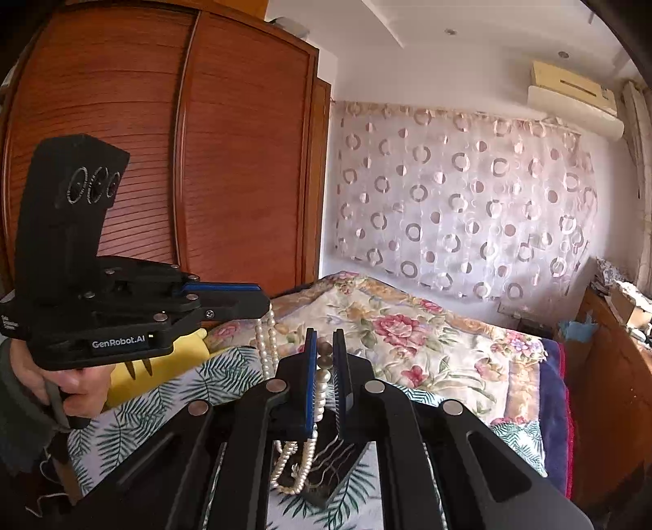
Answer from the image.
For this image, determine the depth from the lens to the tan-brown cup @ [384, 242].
I can't answer that: there isn't a tan-brown cup in the photo.

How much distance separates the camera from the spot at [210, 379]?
It's about 42.3cm away.

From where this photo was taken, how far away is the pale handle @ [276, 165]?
This image doesn't seem to have a pale handle in it.

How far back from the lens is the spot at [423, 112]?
Close to 158.7cm.

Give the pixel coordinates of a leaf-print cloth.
[196, 391]

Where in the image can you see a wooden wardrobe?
[204, 163]

